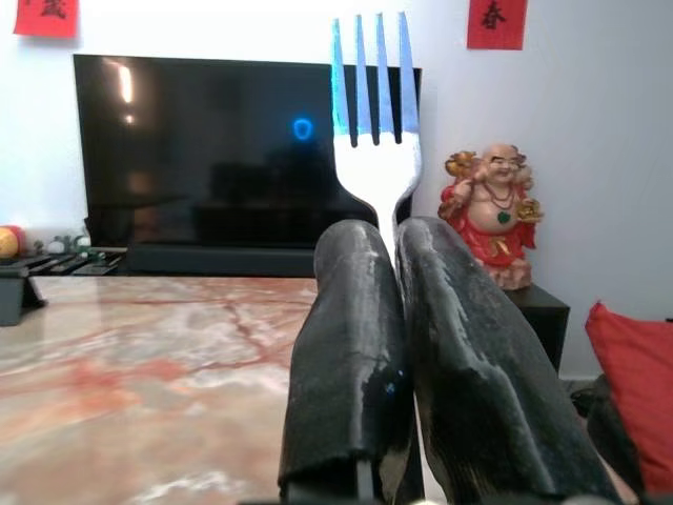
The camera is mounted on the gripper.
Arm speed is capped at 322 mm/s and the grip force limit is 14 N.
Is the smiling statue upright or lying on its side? The statue is upright.
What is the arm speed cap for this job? 322 mm/s
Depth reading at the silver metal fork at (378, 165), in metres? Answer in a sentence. The silver metal fork at (378, 165) sits about 0.113 m away.
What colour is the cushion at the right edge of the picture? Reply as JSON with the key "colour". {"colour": "red"}
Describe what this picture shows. A gripper with two black fingers holds a fork with its tines up in a room with a marbled tabletop, a large dark television, and a smiling statue on a dark stand.
